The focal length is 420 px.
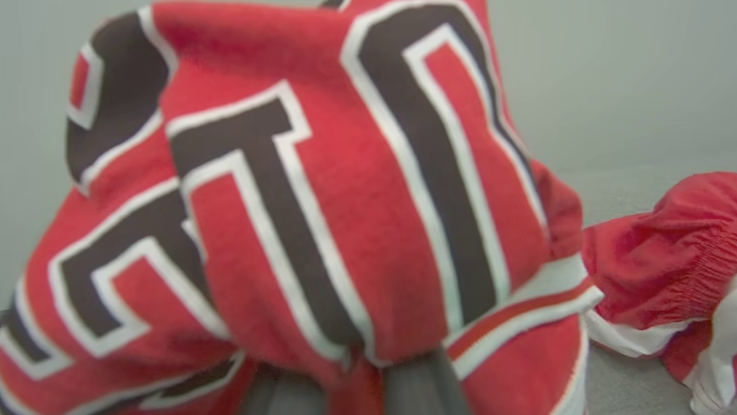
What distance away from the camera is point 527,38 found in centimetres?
69.8

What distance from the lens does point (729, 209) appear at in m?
0.247

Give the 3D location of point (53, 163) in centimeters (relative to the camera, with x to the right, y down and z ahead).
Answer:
(-51.5, -7.2, 63.9)

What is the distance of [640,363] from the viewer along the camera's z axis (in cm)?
28.0

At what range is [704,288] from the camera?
9.14 inches

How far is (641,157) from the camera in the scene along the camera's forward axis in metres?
0.855

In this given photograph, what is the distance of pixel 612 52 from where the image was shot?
0.739 metres

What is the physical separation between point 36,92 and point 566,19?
0.845m

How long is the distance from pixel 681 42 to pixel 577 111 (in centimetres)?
20.8

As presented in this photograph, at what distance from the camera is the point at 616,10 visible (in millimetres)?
703

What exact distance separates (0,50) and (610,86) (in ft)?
3.256

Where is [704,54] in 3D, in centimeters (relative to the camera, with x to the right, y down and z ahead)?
(61.0, -27.8, 77.6)

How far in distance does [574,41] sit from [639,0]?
120 millimetres

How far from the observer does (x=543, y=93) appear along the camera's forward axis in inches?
29.63

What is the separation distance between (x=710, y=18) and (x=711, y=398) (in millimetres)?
775

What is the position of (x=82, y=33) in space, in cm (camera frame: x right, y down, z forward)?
(-41.3, -25.1, 56.2)

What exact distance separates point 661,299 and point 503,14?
0.556 m

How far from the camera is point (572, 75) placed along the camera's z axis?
0.747 m
